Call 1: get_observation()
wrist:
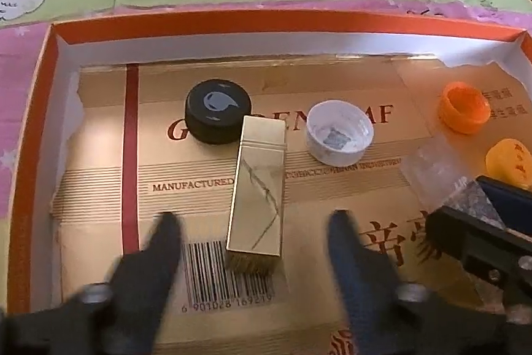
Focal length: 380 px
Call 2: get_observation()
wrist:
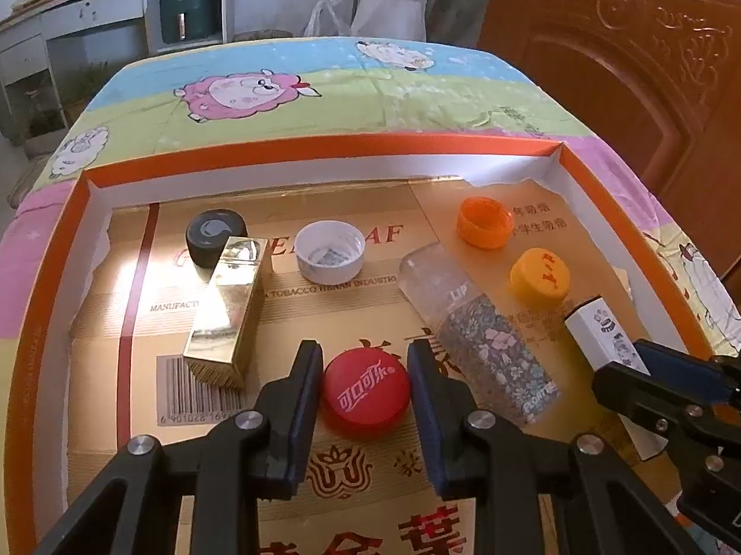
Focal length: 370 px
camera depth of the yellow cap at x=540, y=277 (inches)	6
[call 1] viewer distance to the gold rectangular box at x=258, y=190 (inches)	5
